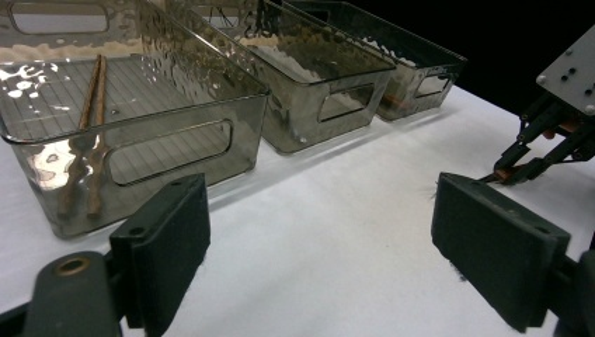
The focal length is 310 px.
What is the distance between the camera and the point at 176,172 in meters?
0.21

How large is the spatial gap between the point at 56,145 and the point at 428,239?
25.9cm

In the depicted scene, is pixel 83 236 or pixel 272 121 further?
pixel 272 121

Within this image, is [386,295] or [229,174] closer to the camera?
[386,295]

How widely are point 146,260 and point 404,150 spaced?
0.33 m

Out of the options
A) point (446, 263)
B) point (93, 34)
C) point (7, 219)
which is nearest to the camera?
point (7, 219)

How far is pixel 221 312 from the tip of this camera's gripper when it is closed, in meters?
0.11

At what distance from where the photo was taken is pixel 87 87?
0.31m

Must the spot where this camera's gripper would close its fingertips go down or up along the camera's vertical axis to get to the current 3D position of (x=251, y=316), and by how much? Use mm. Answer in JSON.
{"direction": "down", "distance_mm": 77}

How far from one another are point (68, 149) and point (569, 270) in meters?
0.20

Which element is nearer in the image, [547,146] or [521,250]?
[521,250]

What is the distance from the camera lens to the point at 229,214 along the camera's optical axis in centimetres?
22.8

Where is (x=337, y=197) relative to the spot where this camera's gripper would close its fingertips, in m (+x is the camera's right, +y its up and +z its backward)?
(0.026, -0.018, -0.156)

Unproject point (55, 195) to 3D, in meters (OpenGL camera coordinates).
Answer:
(-0.130, -0.014, -0.162)

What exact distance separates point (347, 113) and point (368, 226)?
13.4 cm

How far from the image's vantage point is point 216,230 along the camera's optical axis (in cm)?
21.4

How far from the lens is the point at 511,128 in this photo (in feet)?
1.57

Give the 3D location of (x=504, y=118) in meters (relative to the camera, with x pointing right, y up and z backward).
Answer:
(0.346, 0.084, -0.504)

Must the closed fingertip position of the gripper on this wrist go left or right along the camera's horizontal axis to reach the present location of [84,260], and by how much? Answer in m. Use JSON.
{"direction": "left", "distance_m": 0.053}

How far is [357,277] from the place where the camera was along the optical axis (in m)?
0.21

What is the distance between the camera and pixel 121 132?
166 millimetres

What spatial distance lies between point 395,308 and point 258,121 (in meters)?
0.16

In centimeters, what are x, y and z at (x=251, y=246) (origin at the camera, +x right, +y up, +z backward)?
(-3.2, -5.4, -21.1)

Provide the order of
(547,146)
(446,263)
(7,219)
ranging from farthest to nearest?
(547,146) → (446,263) → (7,219)

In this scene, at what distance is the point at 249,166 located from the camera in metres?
0.26

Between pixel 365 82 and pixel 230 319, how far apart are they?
0.810 feet

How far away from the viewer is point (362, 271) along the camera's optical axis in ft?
0.70
